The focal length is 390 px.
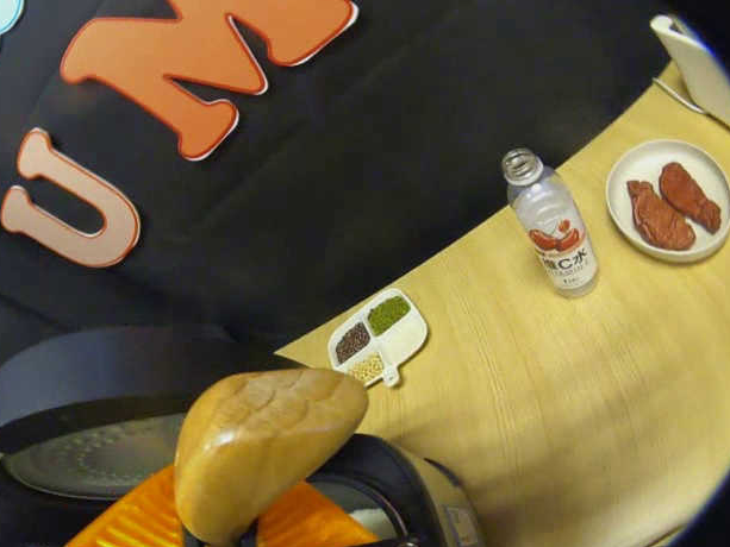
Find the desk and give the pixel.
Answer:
(580, 407)

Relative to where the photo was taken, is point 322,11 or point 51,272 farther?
point 51,272

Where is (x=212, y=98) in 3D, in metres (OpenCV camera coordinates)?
(-0.186, -0.279, 0.448)

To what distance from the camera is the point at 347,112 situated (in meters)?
0.490

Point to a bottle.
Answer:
[551,222]

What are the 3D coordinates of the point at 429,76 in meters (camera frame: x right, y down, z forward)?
(0.115, -0.295, 0.463)

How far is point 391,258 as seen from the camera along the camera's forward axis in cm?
66.8

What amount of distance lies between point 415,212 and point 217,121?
1.100 ft

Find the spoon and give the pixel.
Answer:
[264, 448]

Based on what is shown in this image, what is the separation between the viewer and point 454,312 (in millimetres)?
529

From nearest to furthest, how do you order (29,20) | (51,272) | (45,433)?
1. (45,433)
2. (29,20)
3. (51,272)

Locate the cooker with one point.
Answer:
(401, 496)

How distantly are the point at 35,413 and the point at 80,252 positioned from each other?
669mm

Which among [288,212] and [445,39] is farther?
[288,212]

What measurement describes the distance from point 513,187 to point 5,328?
0.983 m

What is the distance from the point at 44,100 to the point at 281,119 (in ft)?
1.257

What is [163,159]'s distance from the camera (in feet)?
1.633

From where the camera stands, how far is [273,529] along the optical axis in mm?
83

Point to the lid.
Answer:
(80, 395)

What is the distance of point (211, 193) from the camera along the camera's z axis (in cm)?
54.9

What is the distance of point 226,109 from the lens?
1.523ft

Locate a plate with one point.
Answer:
[669,201]

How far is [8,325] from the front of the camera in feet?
1.878
